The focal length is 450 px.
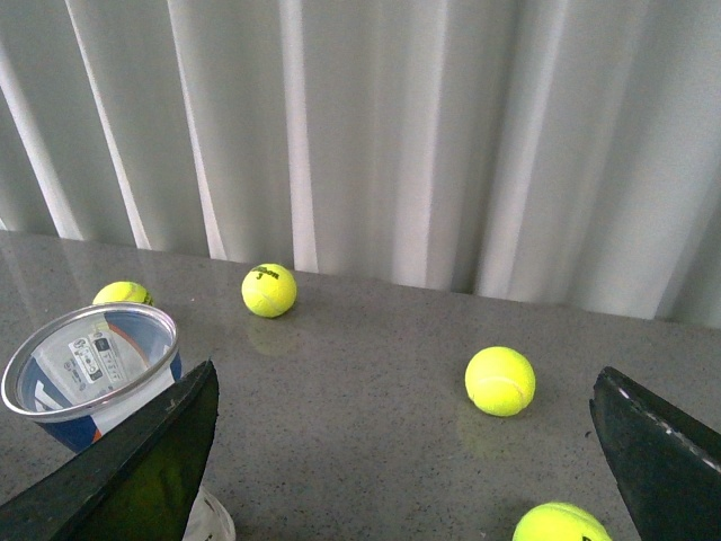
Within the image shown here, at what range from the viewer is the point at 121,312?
0.25 metres

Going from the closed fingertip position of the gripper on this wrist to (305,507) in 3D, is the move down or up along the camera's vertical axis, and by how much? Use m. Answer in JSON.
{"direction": "down", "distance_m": 0.169}

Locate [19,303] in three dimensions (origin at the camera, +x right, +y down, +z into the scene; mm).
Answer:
(-474, 39, 617)

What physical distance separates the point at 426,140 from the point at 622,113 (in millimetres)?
232

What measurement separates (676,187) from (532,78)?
21.8 cm

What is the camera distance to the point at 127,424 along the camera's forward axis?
7.7cm

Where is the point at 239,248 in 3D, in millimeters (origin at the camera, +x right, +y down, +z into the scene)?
(-196, -44, 724)

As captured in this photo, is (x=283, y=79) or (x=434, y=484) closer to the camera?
(x=434, y=484)

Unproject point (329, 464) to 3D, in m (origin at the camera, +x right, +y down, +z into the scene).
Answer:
(-0.028, 0.171, 0.404)

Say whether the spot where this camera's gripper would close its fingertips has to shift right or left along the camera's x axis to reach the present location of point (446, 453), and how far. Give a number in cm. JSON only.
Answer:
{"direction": "right", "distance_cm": 7.2}

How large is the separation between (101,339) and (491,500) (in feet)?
1.06

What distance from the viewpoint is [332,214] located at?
2.127 ft

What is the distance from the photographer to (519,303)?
0.64m

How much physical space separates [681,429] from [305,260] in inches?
25.05

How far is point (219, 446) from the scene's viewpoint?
0.42 m

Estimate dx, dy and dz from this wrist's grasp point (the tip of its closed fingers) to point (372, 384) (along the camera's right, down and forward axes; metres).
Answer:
(0.005, 0.097, 0.391)

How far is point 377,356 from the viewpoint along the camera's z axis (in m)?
0.53

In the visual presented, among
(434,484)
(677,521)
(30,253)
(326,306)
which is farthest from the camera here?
(30,253)

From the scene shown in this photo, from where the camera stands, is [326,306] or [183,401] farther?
[326,306]

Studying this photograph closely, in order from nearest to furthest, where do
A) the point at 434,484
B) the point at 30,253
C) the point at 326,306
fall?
the point at 434,484 → the point at 326,306 → the point at 30,253

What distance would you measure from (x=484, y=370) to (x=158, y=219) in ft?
1.86

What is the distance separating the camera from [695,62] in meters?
0.47

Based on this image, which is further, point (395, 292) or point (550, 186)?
point (395, 292)

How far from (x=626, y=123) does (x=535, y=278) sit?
0.742ft

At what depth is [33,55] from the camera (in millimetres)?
617

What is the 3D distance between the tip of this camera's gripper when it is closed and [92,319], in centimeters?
22.0

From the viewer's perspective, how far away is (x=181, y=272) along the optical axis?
2.281ft
